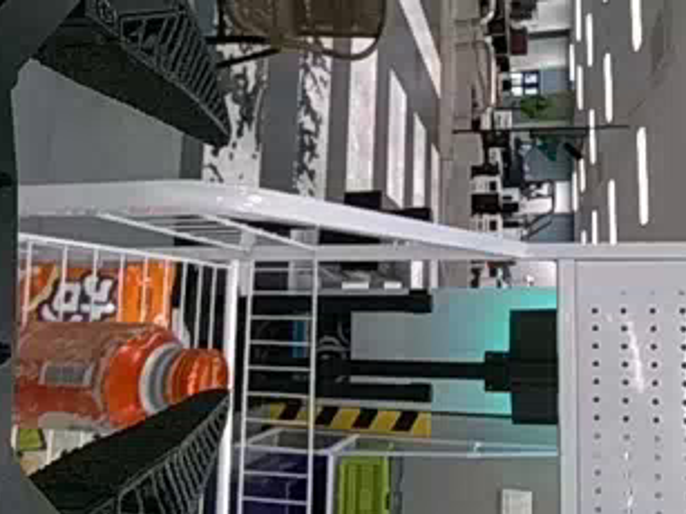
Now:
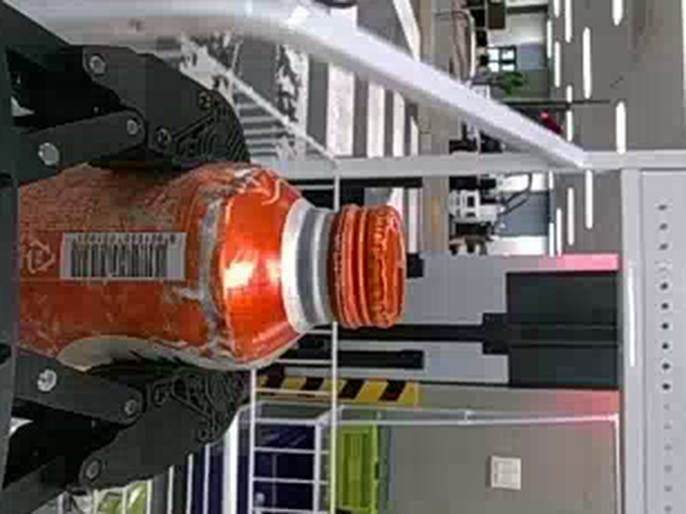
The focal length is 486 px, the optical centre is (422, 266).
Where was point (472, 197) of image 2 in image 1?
[494, 221]
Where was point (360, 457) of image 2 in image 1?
[372, 487]
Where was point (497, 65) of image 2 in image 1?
[520, 89]
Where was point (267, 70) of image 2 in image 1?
[289, 110]
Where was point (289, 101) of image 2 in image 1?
[310, 138]
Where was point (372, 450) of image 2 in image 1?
[383, 481]
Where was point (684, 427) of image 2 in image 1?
[613, 492]
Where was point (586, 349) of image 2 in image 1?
hidden
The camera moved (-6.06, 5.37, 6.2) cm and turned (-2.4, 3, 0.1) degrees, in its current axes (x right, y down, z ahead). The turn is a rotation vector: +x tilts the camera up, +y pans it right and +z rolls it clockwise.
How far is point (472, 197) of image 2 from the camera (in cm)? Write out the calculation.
Match in image 1: (494, 221)
Lens distortion: small
Corrected for the turn = (494, 221) rotated by (2.4, -3, -0.1) degrees = (468, 201)
Shift in x = 468 - 472 = -4 px, too small to triangulate
Estimated depth ≈ 863.2 cm
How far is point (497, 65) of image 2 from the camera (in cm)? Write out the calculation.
Match in image 1: (520, 89)
Lens distortion: small
Corrected for the turn = (520, 89) rotated by (2.4, -3, -0.1) degrees = (495, 67)
Shift in x = 495 - 497 = -2 px, too small to triangulate
Estimated depth ≈ 1007.4 cm
